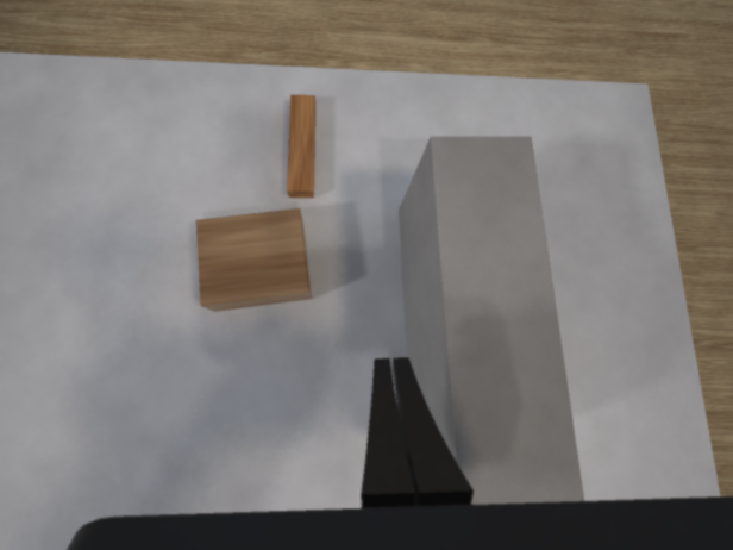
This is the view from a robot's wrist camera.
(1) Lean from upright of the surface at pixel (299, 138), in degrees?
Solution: approx. 90°
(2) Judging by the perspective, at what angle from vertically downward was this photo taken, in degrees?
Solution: approx. 13°
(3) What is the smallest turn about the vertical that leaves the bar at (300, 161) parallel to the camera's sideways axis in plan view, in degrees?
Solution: approx. 89°
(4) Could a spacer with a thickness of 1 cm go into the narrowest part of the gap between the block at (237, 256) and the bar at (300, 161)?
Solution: yes
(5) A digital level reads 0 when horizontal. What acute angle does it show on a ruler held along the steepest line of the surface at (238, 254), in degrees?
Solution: approx. 0°
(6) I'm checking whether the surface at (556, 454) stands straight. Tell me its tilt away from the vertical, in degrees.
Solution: approx. 90°
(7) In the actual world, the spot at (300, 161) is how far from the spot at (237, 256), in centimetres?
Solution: approx. 8 cm
